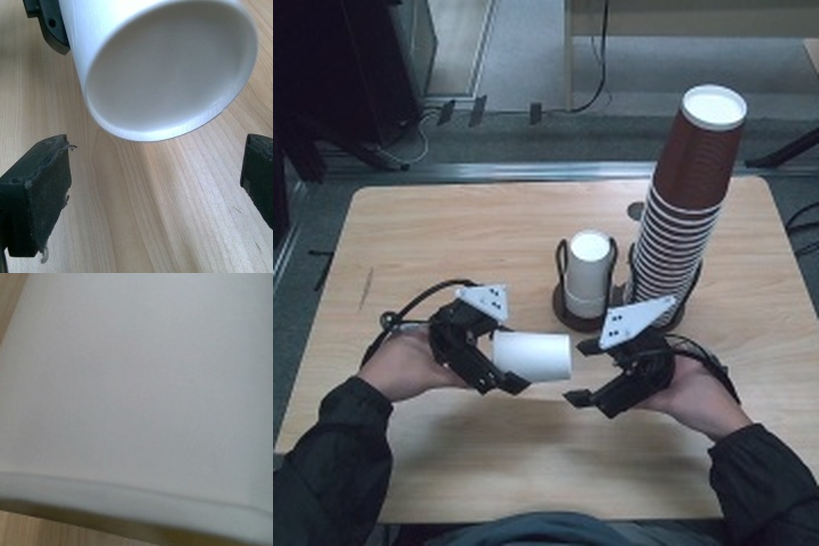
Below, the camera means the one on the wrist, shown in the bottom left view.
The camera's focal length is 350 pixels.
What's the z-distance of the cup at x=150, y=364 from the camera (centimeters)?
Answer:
About 6.4 centimeters
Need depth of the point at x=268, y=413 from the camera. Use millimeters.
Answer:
About 68 millimeters
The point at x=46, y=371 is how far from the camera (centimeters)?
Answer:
About 6.5 centimeters
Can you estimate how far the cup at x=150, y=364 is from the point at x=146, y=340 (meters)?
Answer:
About 0.005 meters
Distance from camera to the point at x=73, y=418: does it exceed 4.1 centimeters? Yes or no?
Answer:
Yes
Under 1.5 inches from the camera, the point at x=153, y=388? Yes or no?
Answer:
No
